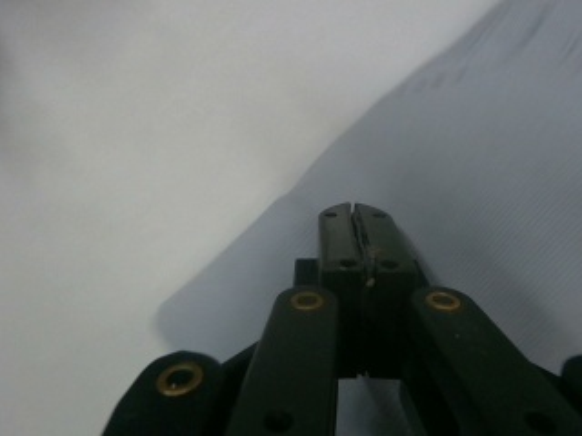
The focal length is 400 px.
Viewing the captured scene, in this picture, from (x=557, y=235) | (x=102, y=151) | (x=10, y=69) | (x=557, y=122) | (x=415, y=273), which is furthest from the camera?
(x=10, y=69)

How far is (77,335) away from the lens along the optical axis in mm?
142

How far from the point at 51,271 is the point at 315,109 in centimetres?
12.2

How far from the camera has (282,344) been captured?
6.3cm

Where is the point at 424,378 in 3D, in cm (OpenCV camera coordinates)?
(2.4, 2.8, 6.8)

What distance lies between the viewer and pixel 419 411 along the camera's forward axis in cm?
6.8

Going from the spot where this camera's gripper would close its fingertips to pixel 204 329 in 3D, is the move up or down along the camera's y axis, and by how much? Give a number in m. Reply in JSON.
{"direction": "down", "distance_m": 0.030}

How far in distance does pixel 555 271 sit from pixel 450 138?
0.210ft

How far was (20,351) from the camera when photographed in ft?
0.46

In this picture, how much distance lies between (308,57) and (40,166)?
0.13 meters

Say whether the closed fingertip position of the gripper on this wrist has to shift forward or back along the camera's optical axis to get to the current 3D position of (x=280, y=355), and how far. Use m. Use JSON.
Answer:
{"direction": "back", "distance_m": 0.052}

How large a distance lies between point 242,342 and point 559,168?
0.12 metres

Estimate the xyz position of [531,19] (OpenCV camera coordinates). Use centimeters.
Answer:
(11.0, -9.1, 17.2)

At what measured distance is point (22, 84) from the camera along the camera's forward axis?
0.19 m

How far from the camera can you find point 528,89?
15.8 cm

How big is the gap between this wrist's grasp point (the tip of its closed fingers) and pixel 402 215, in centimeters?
3.8

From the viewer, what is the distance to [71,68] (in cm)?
19.5

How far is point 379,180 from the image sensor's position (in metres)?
0.15

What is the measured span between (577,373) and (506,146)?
0.11m

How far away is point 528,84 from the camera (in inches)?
6.29

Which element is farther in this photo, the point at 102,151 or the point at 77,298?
the point at 102,151

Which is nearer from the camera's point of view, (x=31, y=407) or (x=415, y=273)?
(x=415, y=273)

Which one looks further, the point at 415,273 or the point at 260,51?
the point at 260,51

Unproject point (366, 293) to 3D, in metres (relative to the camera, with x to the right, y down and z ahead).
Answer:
(0.015, 0.015, 0.080)

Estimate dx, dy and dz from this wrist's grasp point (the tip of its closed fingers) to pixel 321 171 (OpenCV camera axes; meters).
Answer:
(-0.003, -0.025, 0.045)

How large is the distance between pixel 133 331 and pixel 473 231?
12.2 cm

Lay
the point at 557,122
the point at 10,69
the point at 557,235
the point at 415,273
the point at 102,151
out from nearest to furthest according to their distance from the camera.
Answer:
the point at 415,273 → the point at 557,235 → the point at 557,122 → the point at 102,151 → the point at 10,69
